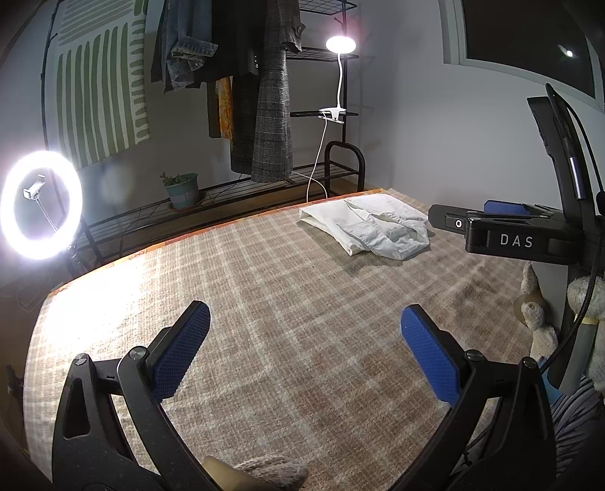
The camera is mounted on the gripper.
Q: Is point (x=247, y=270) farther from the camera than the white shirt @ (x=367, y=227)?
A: No.
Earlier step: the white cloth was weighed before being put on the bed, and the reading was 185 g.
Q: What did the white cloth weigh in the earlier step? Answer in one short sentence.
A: The white cloth weighed 185 g.
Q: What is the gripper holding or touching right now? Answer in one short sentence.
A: The gripper isn't holding anything; its jaws are open and empty.
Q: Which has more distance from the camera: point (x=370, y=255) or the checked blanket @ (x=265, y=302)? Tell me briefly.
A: Point (x=370, y=255) is further.
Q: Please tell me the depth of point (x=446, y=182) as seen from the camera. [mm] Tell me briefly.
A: The camera is 1001mm from point (x=446, y=182).
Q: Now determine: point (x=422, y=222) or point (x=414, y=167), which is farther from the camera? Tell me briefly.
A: Point (x=414, y=167) is further away.
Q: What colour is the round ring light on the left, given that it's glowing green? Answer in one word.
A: White
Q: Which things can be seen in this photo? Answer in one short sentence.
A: There is a checked cloth on a bed, a folded white cloth, a ring light, a small clip-on lamp, a potted plant, hanging clothes, a metal rack, soft toys and a window.
